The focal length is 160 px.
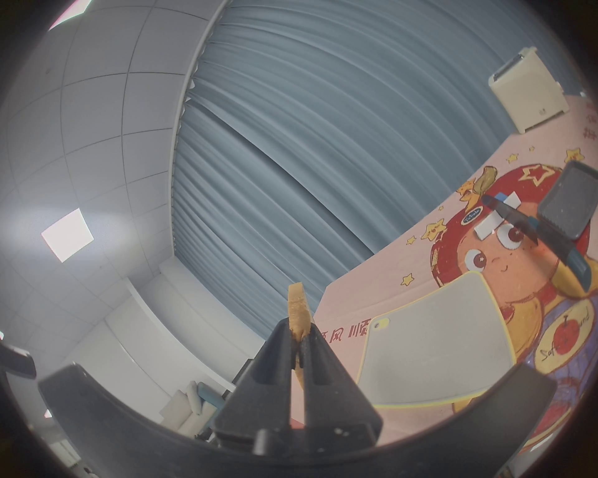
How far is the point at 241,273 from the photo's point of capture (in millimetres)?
2030

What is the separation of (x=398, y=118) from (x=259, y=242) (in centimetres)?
148.2

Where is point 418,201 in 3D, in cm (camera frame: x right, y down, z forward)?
(71.2, -22.7, 82.0)

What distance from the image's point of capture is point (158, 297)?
8.661ft

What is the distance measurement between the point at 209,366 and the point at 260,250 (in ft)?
9.462

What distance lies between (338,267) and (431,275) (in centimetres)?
103.3

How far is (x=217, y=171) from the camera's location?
1.370 m

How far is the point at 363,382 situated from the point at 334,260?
3.540 ft

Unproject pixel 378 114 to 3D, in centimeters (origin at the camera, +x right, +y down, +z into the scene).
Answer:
(43.5, -68.4, 68.7)

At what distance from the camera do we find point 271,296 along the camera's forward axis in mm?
1977

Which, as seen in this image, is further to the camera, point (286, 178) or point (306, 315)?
point (286, 178)

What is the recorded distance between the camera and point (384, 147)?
0.767 meters

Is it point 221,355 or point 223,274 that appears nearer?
point 223,274

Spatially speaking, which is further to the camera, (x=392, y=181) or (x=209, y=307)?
(x=209, y=307)

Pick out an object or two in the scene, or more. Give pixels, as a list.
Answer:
- knife [520,218]

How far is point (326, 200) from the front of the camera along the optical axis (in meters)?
1.043

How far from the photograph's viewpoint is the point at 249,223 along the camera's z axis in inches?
59.35

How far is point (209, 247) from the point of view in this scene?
6.883 feet
